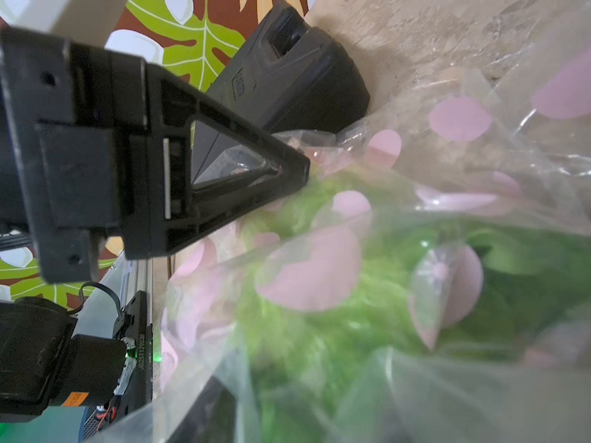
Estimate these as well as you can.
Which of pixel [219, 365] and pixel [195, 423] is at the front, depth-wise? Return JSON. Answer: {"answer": "pixel [195, 423]"}
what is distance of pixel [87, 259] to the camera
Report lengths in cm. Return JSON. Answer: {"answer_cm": 7.5}
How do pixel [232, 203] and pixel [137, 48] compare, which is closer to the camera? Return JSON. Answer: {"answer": "pixel [232, 203]"}
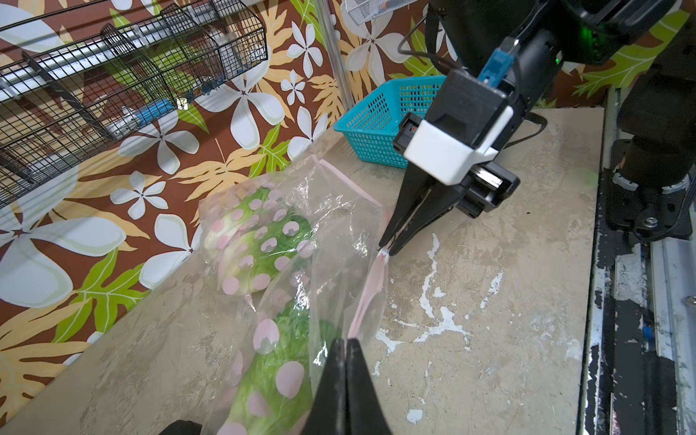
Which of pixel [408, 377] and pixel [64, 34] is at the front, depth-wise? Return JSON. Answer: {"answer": "pixel [408, 377]"}
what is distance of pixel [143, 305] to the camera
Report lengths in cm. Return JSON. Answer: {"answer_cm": 52.3}
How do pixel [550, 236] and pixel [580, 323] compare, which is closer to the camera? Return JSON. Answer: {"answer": "pixel [580, 323]"}
